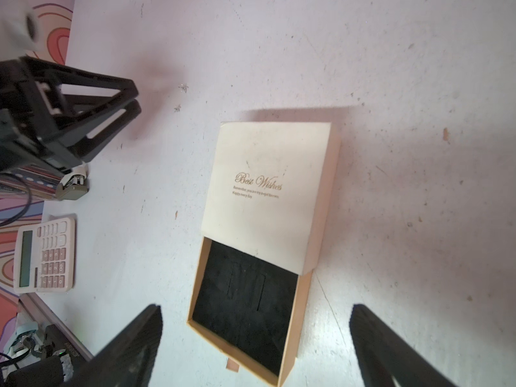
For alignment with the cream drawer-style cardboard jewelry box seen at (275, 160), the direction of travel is right.
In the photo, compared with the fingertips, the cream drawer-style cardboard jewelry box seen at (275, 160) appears higher.
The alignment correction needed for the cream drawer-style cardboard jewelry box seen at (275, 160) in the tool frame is 0.013 meters right and 0.037 meters up.
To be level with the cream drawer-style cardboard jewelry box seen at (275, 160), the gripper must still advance 0.089 meters.
